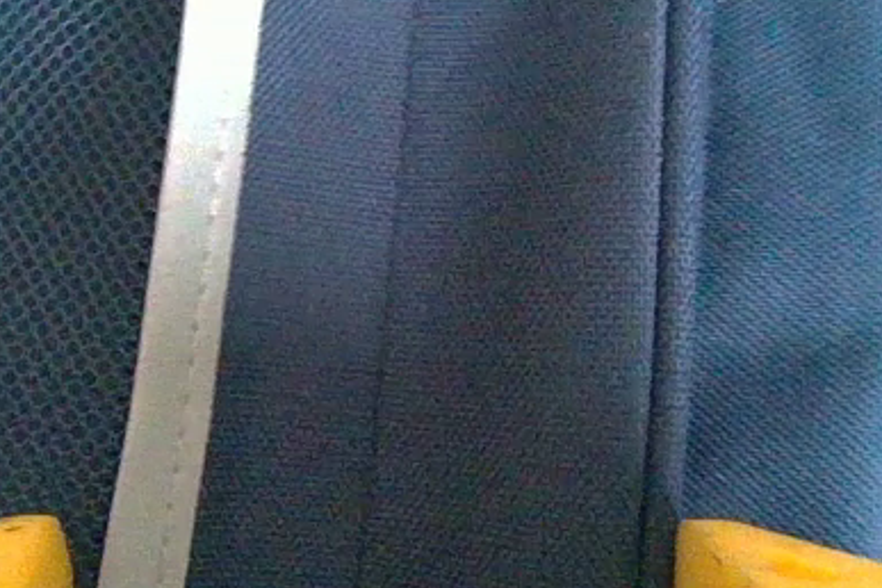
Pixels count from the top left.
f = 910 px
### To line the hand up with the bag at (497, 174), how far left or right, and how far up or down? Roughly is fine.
16 mm to the right, then 30 mm up

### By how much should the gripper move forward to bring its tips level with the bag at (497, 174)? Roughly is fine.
33 mm

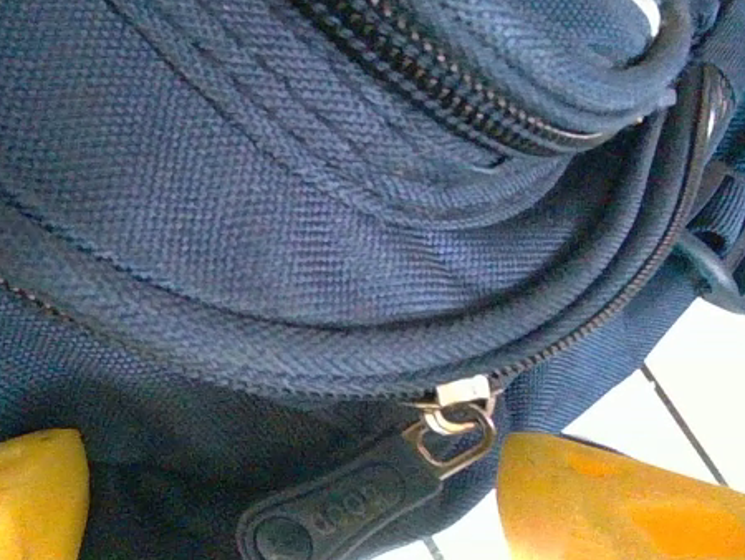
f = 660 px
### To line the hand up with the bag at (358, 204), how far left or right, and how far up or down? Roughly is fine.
7 mm to the right, then 41 mm up

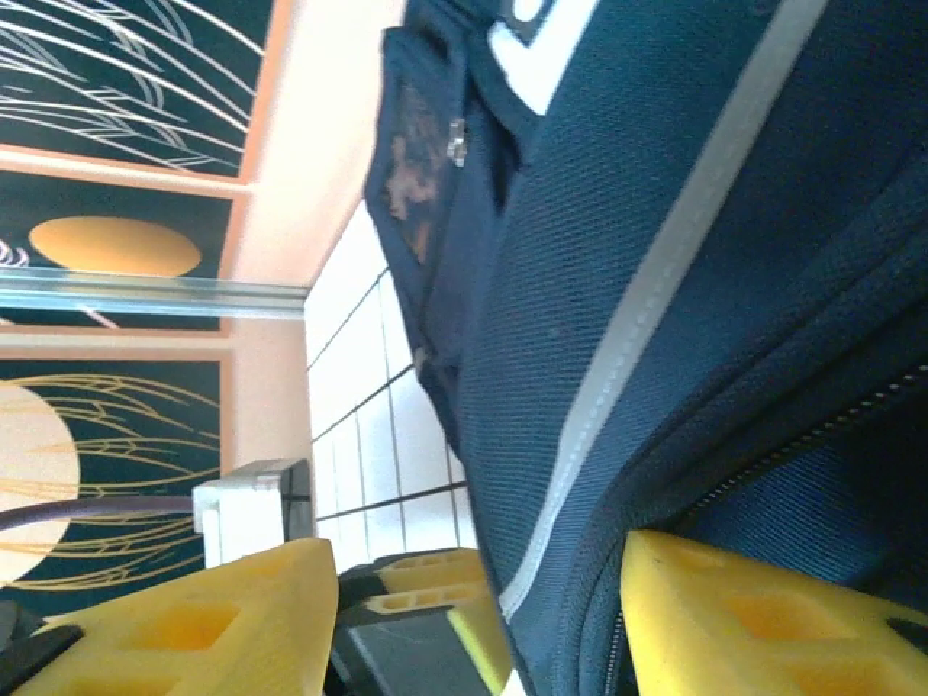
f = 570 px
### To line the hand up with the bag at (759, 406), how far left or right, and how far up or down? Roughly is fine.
39 mm to the right, then 30 mm up

